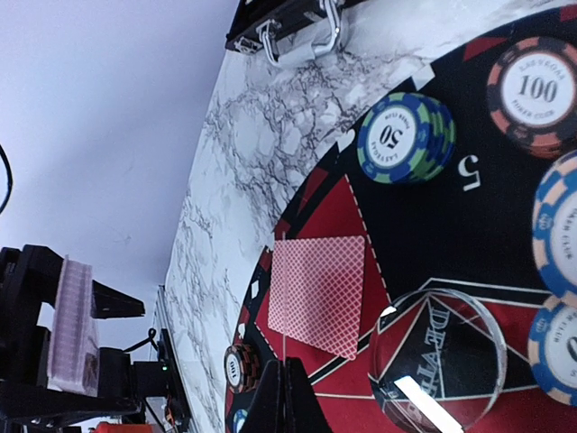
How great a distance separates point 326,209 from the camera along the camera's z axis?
17.9cm

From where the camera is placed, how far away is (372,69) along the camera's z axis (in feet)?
0.53

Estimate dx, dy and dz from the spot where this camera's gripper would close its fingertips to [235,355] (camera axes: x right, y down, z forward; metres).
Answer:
(-0.036, 0.058, 0.129)

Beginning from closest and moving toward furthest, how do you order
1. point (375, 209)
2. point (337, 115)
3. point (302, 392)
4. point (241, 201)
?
point (302, 392) → point (375, 209) → point (337, 115) → point (241, 201)

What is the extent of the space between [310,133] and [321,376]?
0.512 feet

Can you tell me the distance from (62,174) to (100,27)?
259 mm

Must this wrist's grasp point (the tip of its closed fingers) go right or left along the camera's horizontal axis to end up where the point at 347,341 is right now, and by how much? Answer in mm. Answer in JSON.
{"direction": "right", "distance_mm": 33}

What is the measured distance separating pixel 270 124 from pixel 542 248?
230 mm

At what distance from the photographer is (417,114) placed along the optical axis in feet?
0.36

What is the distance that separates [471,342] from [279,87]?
0.798 feet

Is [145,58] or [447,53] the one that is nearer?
[447,53]

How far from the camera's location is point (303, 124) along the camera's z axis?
218 mm

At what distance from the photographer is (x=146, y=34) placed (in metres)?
0.41

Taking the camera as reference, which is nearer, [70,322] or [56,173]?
[70,322]

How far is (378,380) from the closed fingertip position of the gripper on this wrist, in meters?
0.05

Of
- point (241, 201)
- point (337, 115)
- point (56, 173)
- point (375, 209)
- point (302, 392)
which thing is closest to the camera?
point (302, 392)

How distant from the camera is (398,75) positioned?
145mm

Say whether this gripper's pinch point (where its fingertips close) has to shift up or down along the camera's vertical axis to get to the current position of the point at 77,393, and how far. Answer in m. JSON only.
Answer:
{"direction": "down", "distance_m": 0.041}

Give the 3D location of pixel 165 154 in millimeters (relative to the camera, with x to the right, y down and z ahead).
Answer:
(-204, -105, 517)

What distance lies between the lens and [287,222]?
21.4 cm

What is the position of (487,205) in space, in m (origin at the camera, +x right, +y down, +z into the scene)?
(0.076, -0.003, 0.097)

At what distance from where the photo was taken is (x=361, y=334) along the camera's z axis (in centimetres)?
14.1

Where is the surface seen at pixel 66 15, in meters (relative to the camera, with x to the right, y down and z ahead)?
(-0.348, -0.321, 0.348)

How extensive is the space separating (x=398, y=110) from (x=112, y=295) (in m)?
0.18

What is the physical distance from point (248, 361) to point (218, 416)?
5.10 inches

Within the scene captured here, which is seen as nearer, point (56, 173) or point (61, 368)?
point (61, 368)

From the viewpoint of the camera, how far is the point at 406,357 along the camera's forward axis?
0.11 m
